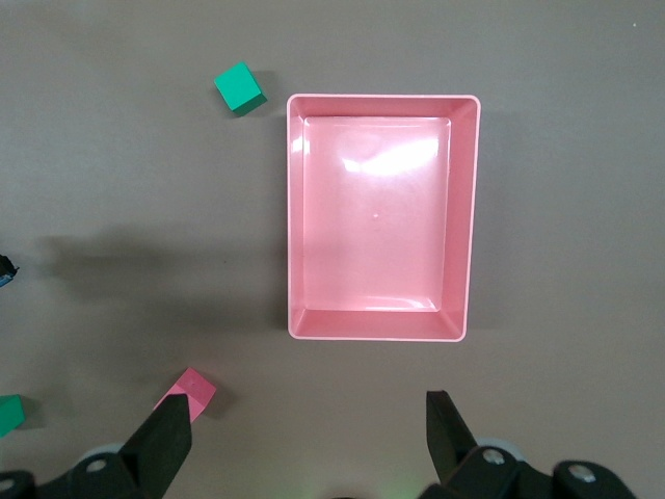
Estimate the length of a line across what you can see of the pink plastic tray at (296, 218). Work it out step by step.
Physical span ≈ 32.2 cm
Edge pixels: (381, 340), (384, 95)
Span in pixels = √((384 - 381)² + (340 - 95)²) = 245 px
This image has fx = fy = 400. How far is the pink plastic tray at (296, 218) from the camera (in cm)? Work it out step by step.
Distance from the camera = focal length · physical span / span in pixels = 400 · 32.2 / 245 = 52.6 cm
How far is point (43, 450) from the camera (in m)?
0.702
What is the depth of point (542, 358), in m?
0.647
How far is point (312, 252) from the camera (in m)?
0.630
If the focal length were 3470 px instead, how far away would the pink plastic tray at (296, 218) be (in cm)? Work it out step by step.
Distance from the camera = focal length · physical span / span in pixels = 3470 · 32.2 / 245 = 456.1 cm
